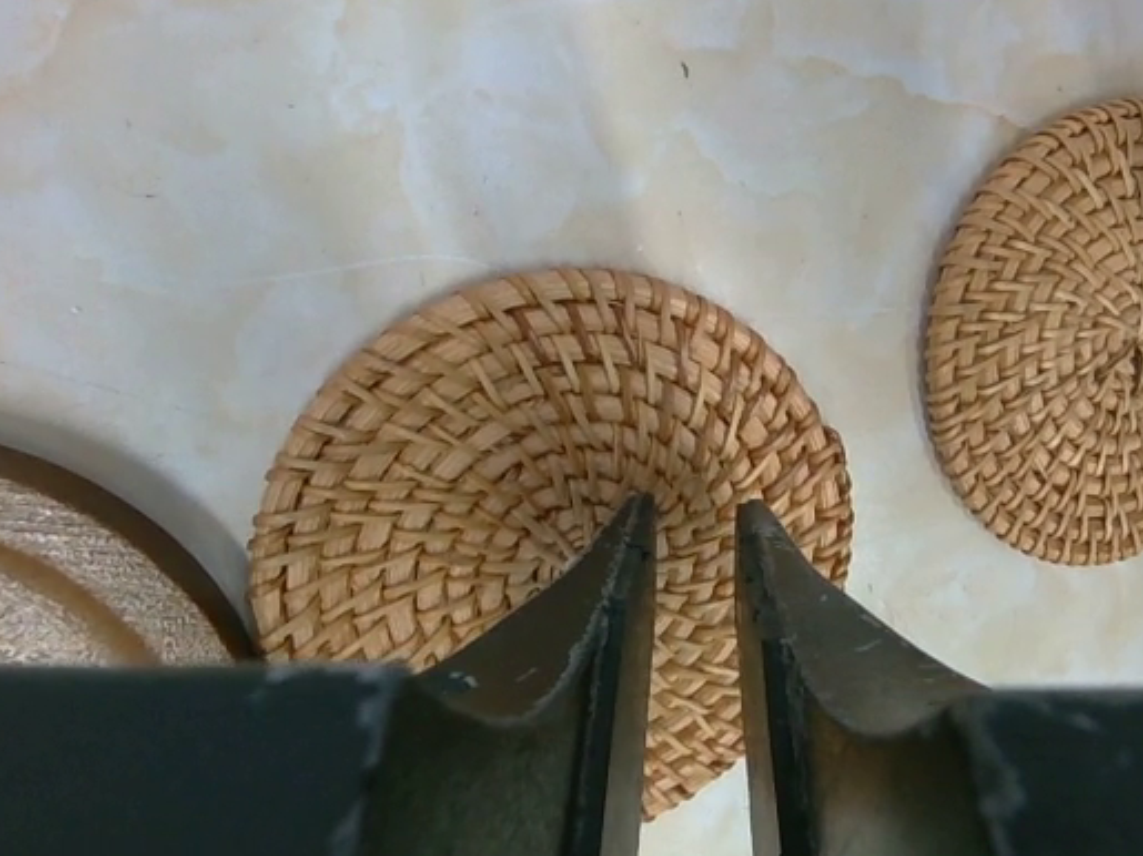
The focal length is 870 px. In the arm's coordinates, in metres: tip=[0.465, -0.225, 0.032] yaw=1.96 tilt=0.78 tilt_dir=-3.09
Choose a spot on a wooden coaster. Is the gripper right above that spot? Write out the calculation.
Wooden coaster: pixel (81, 582)
Spot straight below the gripper: (683, 512)
Offset right in the picture: about -0.093 m
Offset up in the picture: about -0.002 m
Picture right, in the arm's axes = (cos(yaw), sin(yaw)) = (cos(1.96), sin(1.96)) = (-0.379, 0.925)
Picture up, in the arm's axes = (-sin(yaw), cos(yaw)) = (-0.925, -0.379)
Move = offset right * picture right + offset up * picture up = -0.093 * (-0.379, 0.925) + (-0.002) * (-0.925, -0.379) = (0.037, -0.085) m
New position = tip + move = (0.465, -0.225) + (0.037, -0.085) = (0.502, -0.310) m
Distance to move = sqrt(0.037^2 + (-0.085)^2) = 0.093 m
Lined up (within 0.02 m)? 0.093 >= 0.02, so no
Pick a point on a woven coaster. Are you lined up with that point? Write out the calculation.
Woven coaster: pixel (1101, 382)
Spot straight below the gripper: (683, 512)
Offset right in the picture: about 0.094 m
Offset up in the picture: about 0.020 m
Picture right, in the arm's axes = (cos(yaw), sin(yaw)) = (cos(1.96), sin(1.96)) = (-0.379, 0.925)
Picture up, in the arm's axes = (-sin(yaw), cos(yaw)) = (-0.925, -0.379)
Move = offset right * picture right + offset up * picture up = 0.094 * (-0.379, 0.925) + 0.020 * (-0.925, -0.379) = (-0.054, 0.079) m
New position = tip + move = (0.465, -0.225) + (-0.054, 0.079) = (0.411, -0.146) m
Distance to move = sqrt((-0.054)^2 + 0.079^2) = 0.096 m
Lined up (within 0.02 m)? 0.096 >= 0.02, so no
